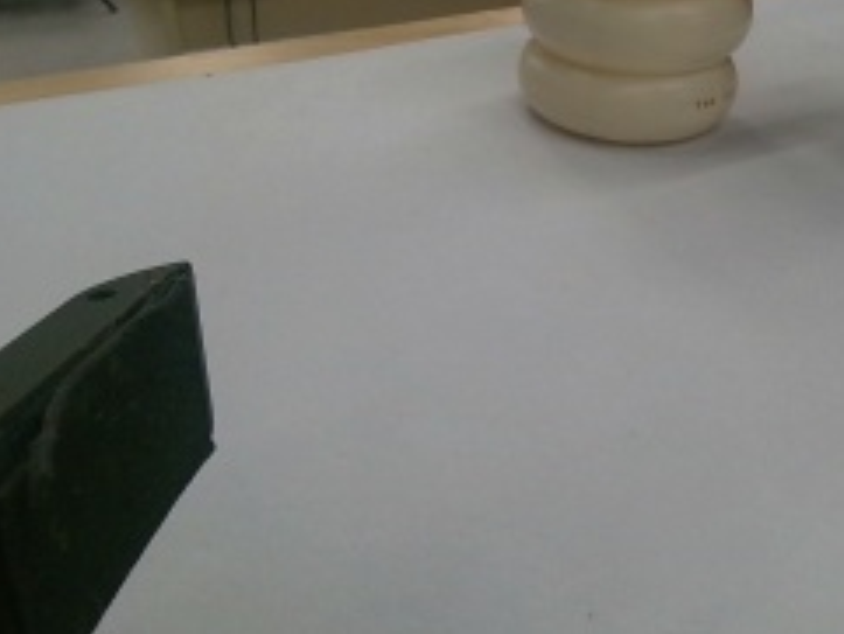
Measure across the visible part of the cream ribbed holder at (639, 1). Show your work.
True size ≈ 9.8 cm
Edges: (525, 2), (752, 17)
Apparent size = √((752 − 525)² + (17 − 2)²) = 227 px
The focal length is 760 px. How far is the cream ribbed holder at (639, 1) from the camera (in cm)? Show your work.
Distance = focal length × true size ÷ apparent size = 760 × 9.8 ÷ 227 = 32.8 cm
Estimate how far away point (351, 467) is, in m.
0.185
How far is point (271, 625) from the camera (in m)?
0.151
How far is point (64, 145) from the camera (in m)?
0.325
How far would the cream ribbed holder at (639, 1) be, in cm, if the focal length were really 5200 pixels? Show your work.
Distance = focal length × true size ÷ apparent size = 5200 × 9.8 ÷ 227 = 224.5 cm
